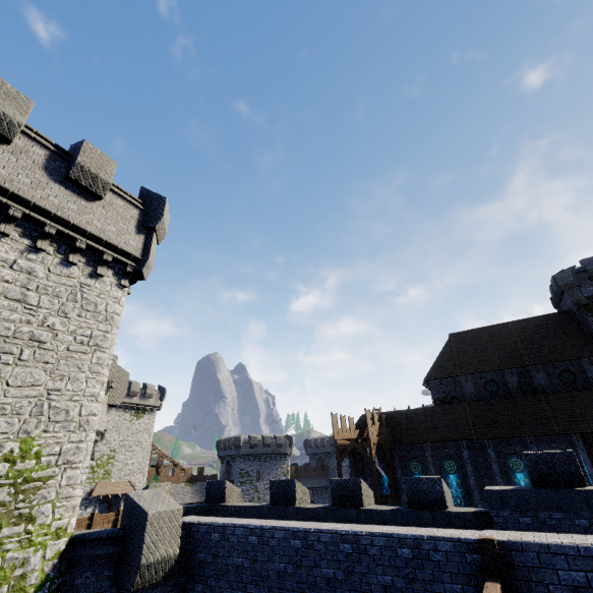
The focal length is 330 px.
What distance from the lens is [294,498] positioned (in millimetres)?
14015

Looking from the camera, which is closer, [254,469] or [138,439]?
[138,439]

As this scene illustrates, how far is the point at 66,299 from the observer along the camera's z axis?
1083cm

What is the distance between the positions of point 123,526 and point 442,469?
2800 centimetres

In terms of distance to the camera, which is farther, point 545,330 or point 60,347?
point 545,330

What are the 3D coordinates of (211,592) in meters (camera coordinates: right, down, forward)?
(-2.60, 8.97, 9.99)

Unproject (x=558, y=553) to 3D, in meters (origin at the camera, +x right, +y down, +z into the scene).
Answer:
(5.25, 5.15, 6.71)

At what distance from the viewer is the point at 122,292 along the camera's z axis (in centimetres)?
1281

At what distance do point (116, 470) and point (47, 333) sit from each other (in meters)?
40.6

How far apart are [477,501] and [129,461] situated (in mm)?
40518

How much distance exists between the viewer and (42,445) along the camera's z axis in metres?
9.26

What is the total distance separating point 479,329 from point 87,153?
39.2 meters

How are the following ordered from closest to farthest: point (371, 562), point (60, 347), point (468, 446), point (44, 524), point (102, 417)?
point (371, 562) → point (44, 524) → point (60, 347) → point (102, 417) → point (468, 446)

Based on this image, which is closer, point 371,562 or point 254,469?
point 371,562

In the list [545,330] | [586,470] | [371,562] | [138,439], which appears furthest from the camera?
[138,439]

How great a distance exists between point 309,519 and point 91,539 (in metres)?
7.67

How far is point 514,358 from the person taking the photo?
32.3 meters

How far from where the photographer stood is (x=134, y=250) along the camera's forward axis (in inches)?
522

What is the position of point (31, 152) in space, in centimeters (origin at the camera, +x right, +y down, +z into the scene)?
(-890, -484, 1066)

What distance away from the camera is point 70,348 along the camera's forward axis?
34.7ft

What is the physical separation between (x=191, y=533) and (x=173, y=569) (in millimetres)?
1148

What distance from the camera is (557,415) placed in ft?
88.7

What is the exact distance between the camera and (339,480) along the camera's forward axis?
1336cm
